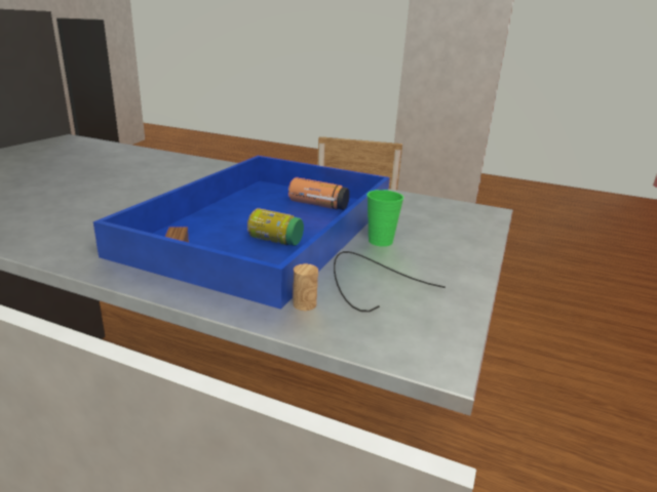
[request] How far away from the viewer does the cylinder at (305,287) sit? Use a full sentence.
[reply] The distance between the lens and the cylinder at (305,287) is 79.2 cm.
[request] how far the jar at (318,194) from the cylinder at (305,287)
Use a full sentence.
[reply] The direct distance between the jar at (318,194) and the cylinder at (305,287) works out to 47.8 cm.
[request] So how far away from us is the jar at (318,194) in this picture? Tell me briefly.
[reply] The jar at (318,194) is at a depth of 122.7 cm.
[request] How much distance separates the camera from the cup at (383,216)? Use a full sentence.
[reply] The cup at (383,216) appears at a camera distance of 102.5 cm.
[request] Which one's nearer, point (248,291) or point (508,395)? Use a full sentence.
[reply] Weighing point (248,291) against point (508,395) for camera distance, the nearer is point (248,291).
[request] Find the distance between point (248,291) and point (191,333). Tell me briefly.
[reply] Point (248,291) and point (191,333) sit about 161.1 cm from each other.
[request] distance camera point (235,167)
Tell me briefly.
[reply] Point (235,167) sits 130.5 cm from the camera.
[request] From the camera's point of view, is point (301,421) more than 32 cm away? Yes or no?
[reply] yes
